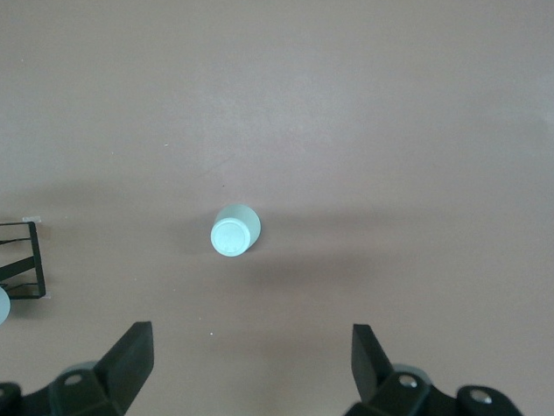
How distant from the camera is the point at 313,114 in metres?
0.53

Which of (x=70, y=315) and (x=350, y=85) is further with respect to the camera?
(x=70, y=315)

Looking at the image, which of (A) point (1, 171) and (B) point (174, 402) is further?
(B) point (174, 402)

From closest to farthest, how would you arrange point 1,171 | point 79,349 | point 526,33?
point 526,33
point 1,171
point 79,349

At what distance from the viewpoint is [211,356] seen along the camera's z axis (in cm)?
59.3

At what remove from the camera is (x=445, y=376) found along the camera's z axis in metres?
0.59

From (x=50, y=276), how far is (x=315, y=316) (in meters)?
0.46

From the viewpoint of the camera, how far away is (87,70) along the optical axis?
529 mm

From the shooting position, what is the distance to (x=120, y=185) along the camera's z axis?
55.3 centimetres

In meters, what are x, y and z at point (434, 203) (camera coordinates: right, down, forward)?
(0.256, -0.007, 0.547)

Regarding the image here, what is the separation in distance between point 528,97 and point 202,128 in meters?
0.51

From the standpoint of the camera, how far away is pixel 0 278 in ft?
1.62

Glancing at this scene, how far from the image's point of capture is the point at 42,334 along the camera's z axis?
1.947 feet

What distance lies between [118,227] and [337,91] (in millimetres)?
418

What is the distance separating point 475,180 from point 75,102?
652 millimetres

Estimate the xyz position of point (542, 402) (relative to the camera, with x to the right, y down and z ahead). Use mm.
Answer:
(468, 343, 591)

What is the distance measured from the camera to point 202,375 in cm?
59.8

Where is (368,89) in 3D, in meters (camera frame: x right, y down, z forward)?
(0.143, -0.184, 0.524)

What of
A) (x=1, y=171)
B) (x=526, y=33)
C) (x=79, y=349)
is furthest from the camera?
(x=79, y=349)

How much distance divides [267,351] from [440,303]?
0.31m

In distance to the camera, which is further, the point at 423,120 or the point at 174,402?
the point at 174,402

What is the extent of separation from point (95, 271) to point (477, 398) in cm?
60.6

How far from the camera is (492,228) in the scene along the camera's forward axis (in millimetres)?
550
